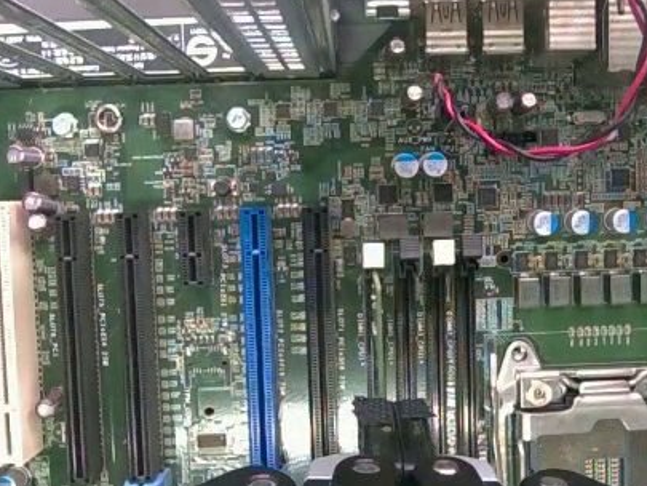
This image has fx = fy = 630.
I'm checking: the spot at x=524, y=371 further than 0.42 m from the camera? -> no
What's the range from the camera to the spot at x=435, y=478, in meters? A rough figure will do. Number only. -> 0.10
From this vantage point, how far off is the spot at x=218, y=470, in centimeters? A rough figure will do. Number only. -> 22
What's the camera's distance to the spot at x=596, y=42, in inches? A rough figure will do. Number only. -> 7
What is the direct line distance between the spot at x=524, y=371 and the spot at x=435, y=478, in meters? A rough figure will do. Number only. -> 0.12
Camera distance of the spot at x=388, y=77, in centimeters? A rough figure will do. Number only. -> 21
